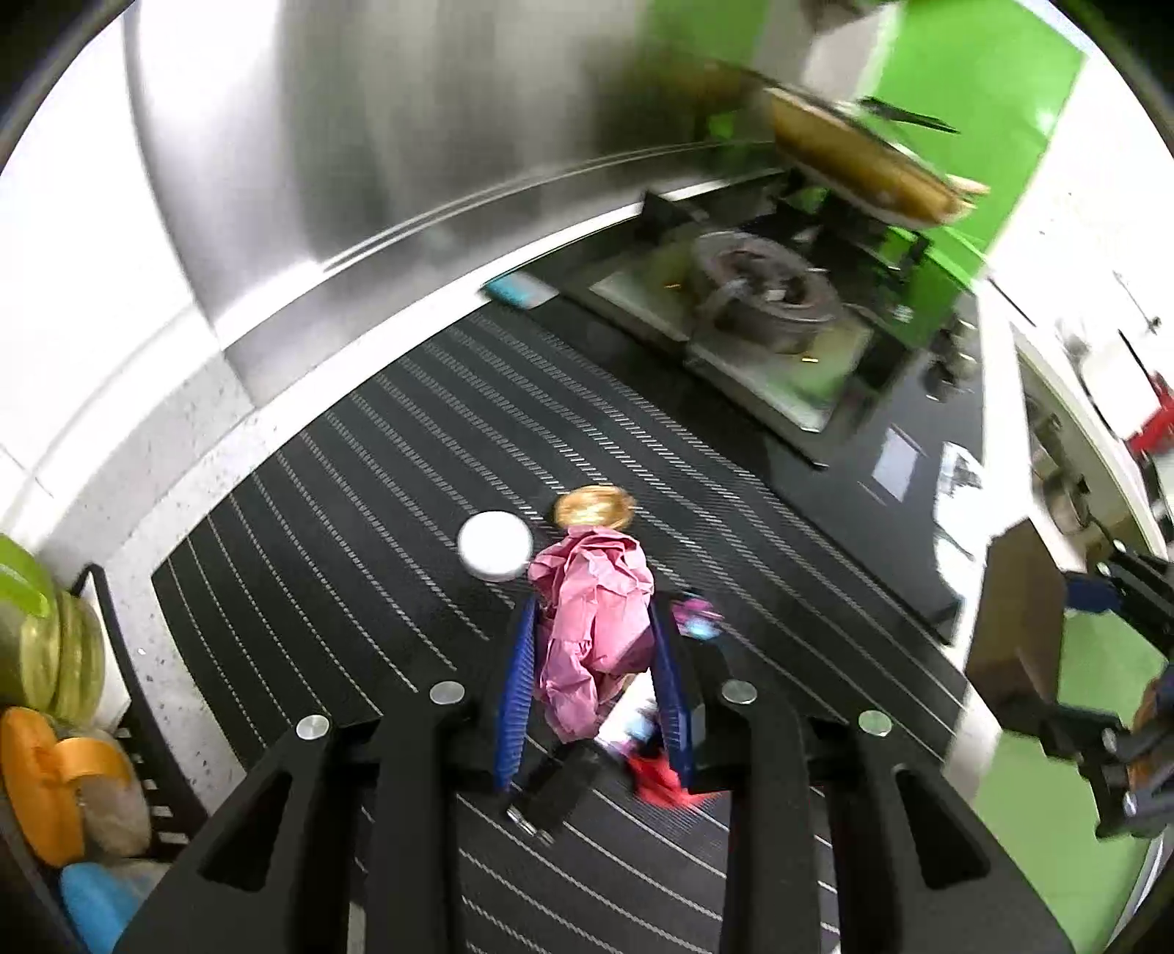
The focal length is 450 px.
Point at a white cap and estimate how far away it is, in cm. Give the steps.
Pixel: (495, 541)
Opposite edges: (457, 546), (532, 546)
Apparent span = 532 - 457 = 75 px
True span ≈ 3.5 cm
Distance = focal length * true span / apparent span = 450 * 3.5 / 75 = 21.0 cm
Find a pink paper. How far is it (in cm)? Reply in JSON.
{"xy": [593, 581], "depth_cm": 10.7}
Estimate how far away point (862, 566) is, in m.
0.234
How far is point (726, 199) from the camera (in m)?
0.460
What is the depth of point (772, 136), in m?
0.531
